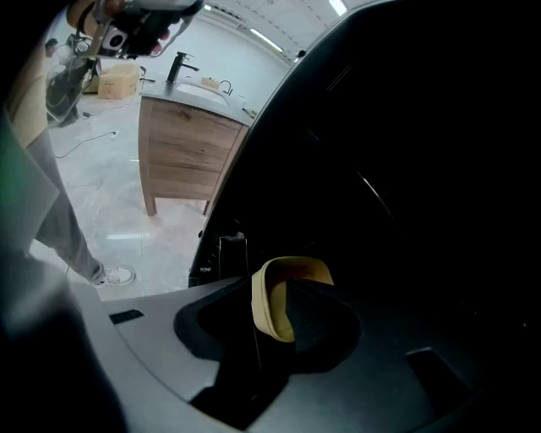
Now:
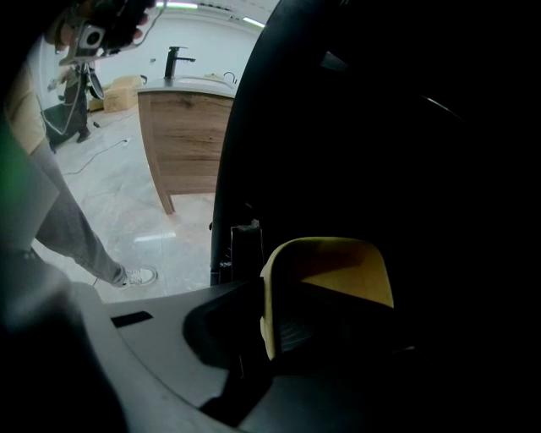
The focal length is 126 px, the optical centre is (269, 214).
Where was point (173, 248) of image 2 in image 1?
[153, 250]
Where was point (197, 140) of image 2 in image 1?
[190, 150]
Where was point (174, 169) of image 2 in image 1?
[163, 173]
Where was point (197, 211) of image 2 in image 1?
[179, 215]
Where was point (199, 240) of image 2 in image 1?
[179, 245]
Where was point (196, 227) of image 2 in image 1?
[177, 231]
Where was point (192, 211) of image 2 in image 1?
[174, 215]
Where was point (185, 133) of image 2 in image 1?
[180, 142]
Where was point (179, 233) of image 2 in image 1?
[159, 236]
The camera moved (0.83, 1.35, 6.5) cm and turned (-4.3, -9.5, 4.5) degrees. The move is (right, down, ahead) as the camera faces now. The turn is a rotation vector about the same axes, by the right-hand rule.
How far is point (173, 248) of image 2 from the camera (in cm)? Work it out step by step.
Match in image 1: (153, 250)
Lens distortion: too large to triangulate
Depth by eye: about 70.7 cm
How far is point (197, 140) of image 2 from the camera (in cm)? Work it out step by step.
Match in image 1: (190, 150)
Lens distortion: too large to triangulate
Depth by eye: about 46.9 cm
